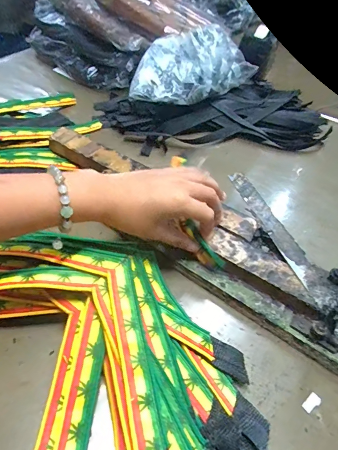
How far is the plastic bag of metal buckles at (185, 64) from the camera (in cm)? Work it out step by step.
Opposite edges: (131, 98), (253, 65)
Actual size ≈ 22.5 cm
Apparent size = √((253 - 131)² + (98 - 65)²) = 126 px
Focal length ≈ 340 px
Depth = focal length · actual size / apparent size = 340 · 22.5 / 126 = 60.7 cm
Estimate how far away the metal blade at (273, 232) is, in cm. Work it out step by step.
Opposite edges: (228, 176), (307, 283)
Actual size ≈ 16.5 cm
Apparent size = √((307 - 228)² + (283 - 176)²) = 133 px
Depth = focal length · actual size / apparent size = 340 · 16.5 / 133 = 42.2 cm
